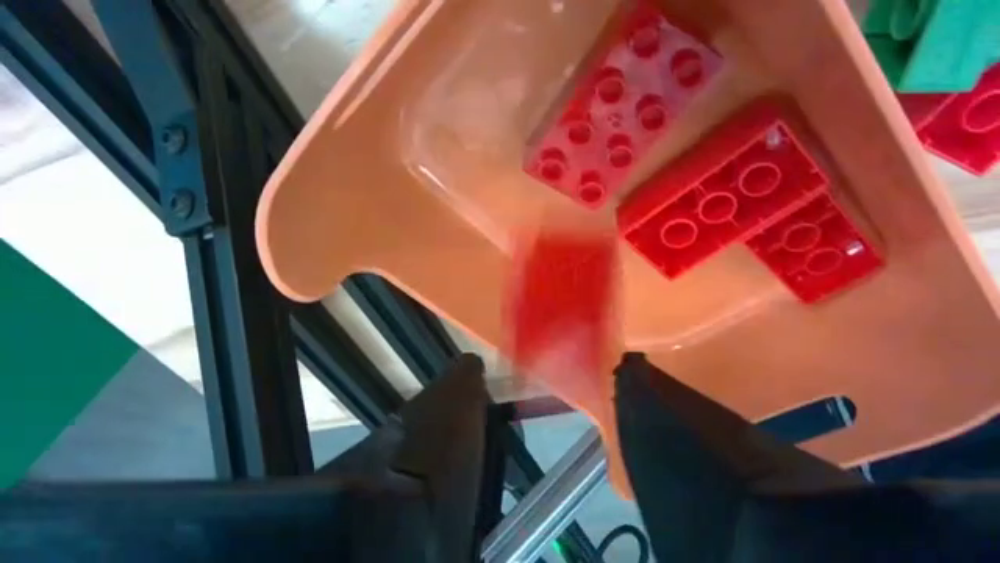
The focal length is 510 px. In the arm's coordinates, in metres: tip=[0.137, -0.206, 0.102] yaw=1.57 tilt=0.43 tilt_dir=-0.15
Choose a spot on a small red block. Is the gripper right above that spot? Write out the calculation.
Small red block: at (957, 118)
Where the gripper would land: (551, 180)
Error right in the picture ≈ 0.121 m
Error up in the picture ≈ 0.019 m
Picture right, in the arm's axes = (cos(yaw), sin(yaw)) = (cos(1.57), sin(1.57)) = (0.001, 1.000)
Picture up, in the arm's axes = (-sin(yaw), cos(yaw)) = (-1.000, 0.001)
Move = error right × picture right + error up × picture up = 0.121 × (0.001, 1.000) + 0.019 × (-1.000, 0.001) = (-0.019, 0.121) m
Target = tip + move = (0.137, -0.206) + (-0.019, 0.121) = (0.118, -0.085) m
Length of the move = √((-0.019)² + 0.121²) = 0.122 m
Lined up (within 0.02 m)? 0.122 ≥ 0.02, so no
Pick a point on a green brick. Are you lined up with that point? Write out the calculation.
Green brick: at (932, 38)
Where the gripper would land: (551, 180)
Error right in the picture ≈ 0.097 m
Error up in the picture ≈ 0.044 m
Picture right, in the arm's axes = (cos(yaw), sin(yaw)) = (cos(1.57), sin(1.57)) = (0.001, 1.000)
Picture up, in the arm's axes = (-sin(yaw), cos(yaw)) = (-1.000, 0.001)
Move = error right × picture right + error up × picture up = 0.097 × (0.001, 1.000) + 0.044 × (-1.000, 0.001) = (-0.044, 0.097) m
Target = tip + move = (0.137, -0.206) + (-0.044, 0.097) = (0.093, -0.109) m
Length of the move = √((-0.044)² + 0.097²) = 0.107 m
Lined up (within 0.02 m)? 0.107 ≥ 0.02, so no
